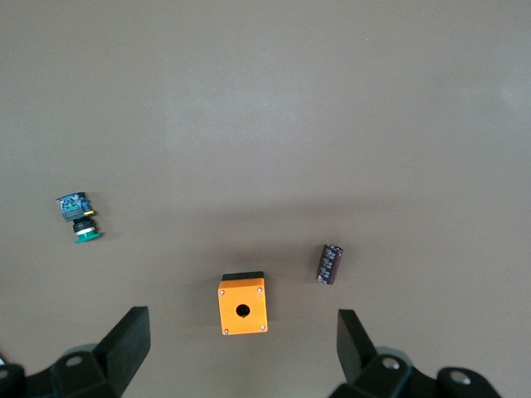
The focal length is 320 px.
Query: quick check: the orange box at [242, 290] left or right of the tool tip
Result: I'd say left.
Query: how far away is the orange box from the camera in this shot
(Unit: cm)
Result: Roughly 49.7 cm from the viewpoint.
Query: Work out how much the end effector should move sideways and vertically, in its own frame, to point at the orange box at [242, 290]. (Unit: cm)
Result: It's 2.5 cm left and 11.8 cm down in the gripper's frame.
